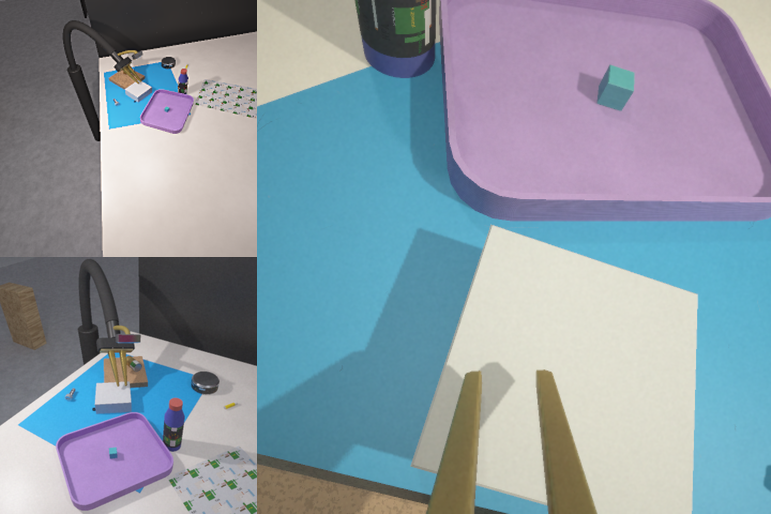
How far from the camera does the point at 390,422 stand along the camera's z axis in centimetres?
15.7

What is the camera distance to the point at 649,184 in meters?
0.24

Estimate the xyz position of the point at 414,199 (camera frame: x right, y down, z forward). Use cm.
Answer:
(-5.7, -3.2, 20.3)

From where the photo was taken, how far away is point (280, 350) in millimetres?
159

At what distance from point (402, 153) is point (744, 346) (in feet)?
0.75

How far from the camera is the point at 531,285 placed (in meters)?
0.16

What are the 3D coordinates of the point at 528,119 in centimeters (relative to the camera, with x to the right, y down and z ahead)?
(1.0, -9.2, 24.2)

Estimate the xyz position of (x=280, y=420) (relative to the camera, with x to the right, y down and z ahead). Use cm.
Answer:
(-9.8, 6.8, 14.9)

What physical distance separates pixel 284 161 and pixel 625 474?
22.2 centimetres

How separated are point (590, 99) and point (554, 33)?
0.07m

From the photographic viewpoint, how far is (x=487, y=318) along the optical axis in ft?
0.48

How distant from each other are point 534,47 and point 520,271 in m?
0.20

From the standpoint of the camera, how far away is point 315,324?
16.6 cm

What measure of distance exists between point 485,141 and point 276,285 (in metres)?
0.14

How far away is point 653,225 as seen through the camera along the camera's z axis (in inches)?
9.17

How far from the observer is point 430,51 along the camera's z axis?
0.765ft

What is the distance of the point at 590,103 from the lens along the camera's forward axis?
0.26 meters
